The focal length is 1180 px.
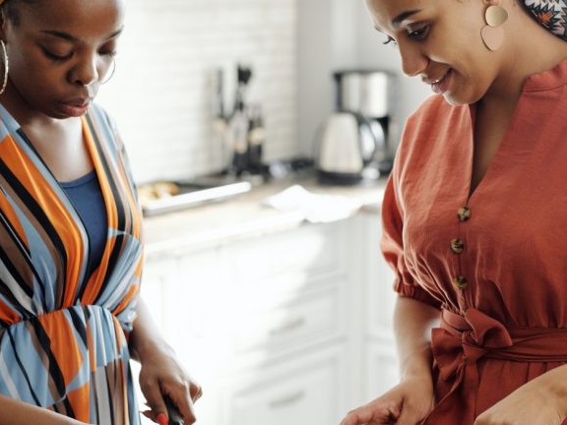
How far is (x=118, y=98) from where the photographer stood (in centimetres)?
391

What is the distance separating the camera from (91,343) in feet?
5.48

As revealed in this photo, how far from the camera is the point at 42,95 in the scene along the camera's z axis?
163cm

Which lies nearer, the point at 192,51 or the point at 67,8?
the point at 67,8

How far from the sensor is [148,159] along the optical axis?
4.08m

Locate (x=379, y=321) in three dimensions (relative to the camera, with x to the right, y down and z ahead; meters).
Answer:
(0.33, 0.38, 4.10)

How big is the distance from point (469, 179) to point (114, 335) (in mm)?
557

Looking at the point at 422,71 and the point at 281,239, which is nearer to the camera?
the point at 422,71

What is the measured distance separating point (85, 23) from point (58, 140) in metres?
0.21

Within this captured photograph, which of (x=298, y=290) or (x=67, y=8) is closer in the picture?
(x=67, y=8)

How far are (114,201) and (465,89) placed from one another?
0.53 metres

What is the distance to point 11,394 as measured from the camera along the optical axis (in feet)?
5.21

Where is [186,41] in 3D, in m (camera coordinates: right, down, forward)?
(-0.34, -0.60, 4.14)

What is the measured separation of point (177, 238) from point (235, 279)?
33cm

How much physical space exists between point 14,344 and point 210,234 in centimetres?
190

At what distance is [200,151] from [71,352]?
8.77ft

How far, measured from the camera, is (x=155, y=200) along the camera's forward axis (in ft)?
12.3

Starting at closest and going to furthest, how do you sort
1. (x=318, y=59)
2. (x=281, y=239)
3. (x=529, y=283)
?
1. (x=529, y=283)
2. (x=281, y=239)
3. (x=318, y=59)

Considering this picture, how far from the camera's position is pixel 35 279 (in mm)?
1612

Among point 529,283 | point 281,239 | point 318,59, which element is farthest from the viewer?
point 318,59

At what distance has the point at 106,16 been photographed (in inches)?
63.1

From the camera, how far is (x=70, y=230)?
1644 mm

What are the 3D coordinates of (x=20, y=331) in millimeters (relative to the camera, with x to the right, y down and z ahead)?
(-356, 160, 1607)
